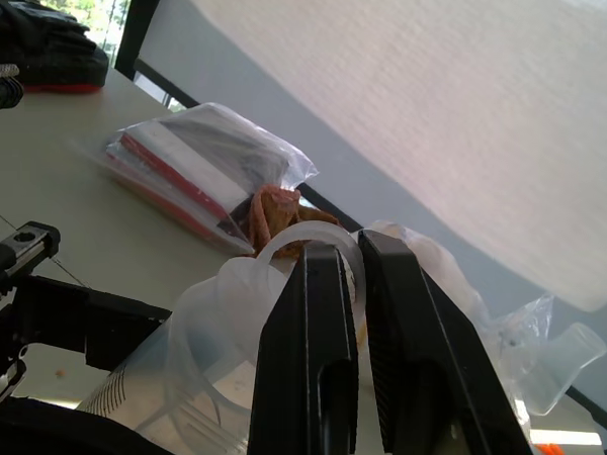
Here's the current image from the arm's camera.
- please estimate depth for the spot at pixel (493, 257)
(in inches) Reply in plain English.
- The spot at pixel (493, 257) appears at a camera distance of 31.9 inches.
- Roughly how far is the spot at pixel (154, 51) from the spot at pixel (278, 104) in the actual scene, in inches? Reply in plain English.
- The distance separating the spot at pixel (154, 51) and the spot at pixel (278, 104) is roughly 15.5 inches.
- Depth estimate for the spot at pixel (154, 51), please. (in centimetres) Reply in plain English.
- The range from the camera to the spot at pixel (154, 51) is 104.0 centimetres.
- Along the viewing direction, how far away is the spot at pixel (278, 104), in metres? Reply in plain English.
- The depth of the spot at pixel (278, 104) is 0.934 metres.
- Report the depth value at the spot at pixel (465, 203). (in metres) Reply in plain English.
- In this image, the depth of the spot at pixel (465, 203) is roughly 0.804 metres.
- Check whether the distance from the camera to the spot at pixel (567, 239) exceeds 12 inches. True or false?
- True
